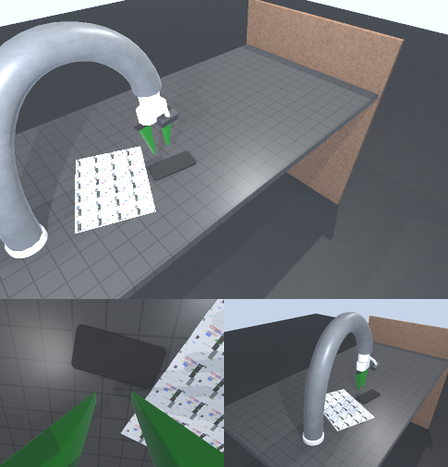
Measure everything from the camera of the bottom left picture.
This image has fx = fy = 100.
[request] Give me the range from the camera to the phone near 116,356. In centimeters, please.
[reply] Roughly 16.8 cm
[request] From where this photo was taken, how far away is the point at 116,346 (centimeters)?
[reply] Roughly 16.3 cm
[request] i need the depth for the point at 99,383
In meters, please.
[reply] Roughly 0.191 m
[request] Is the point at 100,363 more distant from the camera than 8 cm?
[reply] Yep
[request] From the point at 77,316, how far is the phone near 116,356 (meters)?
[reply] Roughly 0.088 m
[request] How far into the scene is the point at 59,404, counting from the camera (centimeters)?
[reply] Roughly 20.9 cm
